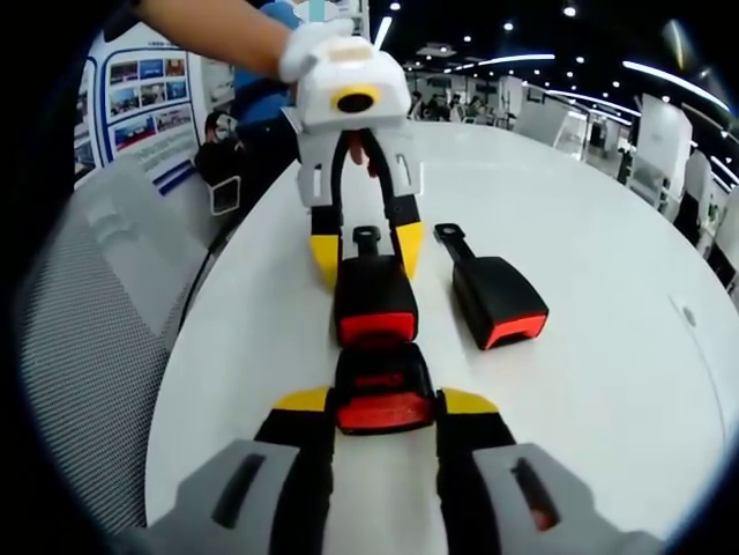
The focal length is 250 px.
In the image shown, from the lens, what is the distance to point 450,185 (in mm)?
365

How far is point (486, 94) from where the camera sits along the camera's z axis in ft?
13.308

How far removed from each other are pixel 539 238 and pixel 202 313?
374 mm

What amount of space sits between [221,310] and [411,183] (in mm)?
199

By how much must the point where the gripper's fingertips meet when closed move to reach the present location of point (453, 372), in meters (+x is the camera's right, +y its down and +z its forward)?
(0.042, -0.006, 0.013)

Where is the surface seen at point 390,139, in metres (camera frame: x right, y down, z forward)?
(0.009, -0.113, 0.168)

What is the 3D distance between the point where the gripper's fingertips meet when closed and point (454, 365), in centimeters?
4.7

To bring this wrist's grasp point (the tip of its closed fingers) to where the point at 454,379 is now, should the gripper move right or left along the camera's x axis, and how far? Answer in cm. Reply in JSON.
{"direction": "right", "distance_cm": 4.2}

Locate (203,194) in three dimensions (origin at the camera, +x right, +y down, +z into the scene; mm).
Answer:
(-1372, -691, 1454)

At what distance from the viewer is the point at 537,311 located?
131mm

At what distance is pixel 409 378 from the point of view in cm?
11.1

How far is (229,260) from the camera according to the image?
24.8 cm

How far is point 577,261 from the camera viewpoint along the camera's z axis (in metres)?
0.209

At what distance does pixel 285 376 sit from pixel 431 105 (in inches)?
228.54

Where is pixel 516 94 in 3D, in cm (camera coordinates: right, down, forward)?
(338.1, -464.3, 389.7)

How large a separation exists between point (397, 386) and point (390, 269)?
0.087 meters

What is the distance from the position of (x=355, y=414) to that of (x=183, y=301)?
9.07 inches

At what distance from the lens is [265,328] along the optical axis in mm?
172

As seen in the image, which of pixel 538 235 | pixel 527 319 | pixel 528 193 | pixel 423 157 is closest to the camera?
pixel 527 319

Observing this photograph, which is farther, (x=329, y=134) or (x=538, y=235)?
(x=538, y=235)

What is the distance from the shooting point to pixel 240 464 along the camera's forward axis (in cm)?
4.6

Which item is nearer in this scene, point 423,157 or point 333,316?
point 333,316

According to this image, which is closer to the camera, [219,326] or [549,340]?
[549,340]

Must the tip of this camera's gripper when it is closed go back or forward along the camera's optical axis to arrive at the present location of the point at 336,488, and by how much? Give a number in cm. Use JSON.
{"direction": "back", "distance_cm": 3.5}

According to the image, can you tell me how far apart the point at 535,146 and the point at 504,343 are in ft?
3.730

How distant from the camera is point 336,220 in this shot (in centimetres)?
17.7

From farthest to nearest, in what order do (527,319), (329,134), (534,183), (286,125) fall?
(286,125), (534,183), (329,134), (527,319)
